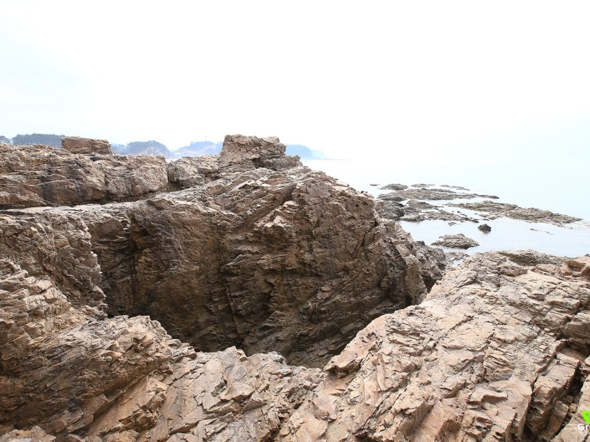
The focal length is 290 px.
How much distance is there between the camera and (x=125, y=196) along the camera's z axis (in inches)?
504

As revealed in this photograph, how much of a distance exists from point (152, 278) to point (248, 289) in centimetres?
416

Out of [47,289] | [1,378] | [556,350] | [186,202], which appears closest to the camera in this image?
[1,378]

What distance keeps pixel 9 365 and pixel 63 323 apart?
3.97 ft

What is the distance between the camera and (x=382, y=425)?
6.33 metres

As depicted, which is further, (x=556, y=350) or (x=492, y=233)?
(x=492, y=233)

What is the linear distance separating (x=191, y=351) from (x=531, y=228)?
34.2 m

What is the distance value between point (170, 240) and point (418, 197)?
130ft

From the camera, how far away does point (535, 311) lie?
9.46 meters

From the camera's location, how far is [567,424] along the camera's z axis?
252 inches

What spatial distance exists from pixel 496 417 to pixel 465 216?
31476mm

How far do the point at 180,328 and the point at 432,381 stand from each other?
33.9 feet

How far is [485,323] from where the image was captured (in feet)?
30.2

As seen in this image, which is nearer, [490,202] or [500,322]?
[500,322]

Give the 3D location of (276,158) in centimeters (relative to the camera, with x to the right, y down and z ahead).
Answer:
(-118, -395, 1833)

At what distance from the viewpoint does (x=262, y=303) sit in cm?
1411

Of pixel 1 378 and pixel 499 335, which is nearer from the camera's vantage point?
pixel 1 378

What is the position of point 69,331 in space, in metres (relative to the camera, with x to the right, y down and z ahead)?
(-5.19, 2.55, 6.64)

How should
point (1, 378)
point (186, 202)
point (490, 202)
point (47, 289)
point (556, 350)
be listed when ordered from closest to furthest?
point (1, 378)
point (47, 289)
point (556, 350)
point (186, 202)
point (490, 202)

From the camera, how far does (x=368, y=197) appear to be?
49.8ft

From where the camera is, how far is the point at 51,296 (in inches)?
265

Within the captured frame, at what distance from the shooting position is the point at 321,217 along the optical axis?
551 inches

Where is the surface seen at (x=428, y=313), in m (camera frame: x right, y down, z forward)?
(4.51, 3.14, 9.95)
